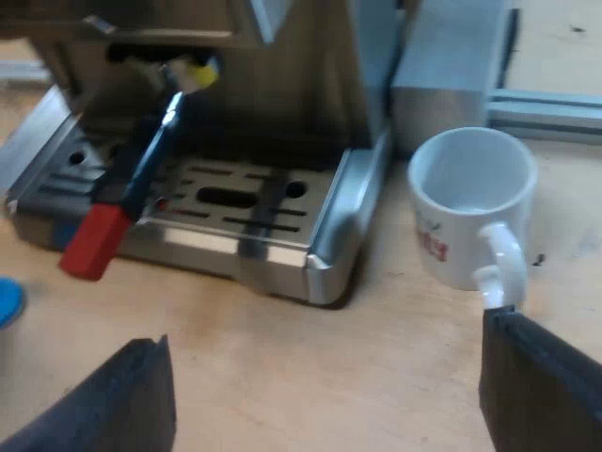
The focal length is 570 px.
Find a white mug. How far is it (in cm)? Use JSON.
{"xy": [471, 174], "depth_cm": 44.1}
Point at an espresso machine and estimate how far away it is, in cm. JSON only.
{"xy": [260, 200], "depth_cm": 46.3}
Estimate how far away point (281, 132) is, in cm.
50.4
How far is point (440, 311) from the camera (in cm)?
43.6
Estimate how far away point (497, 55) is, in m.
0.507
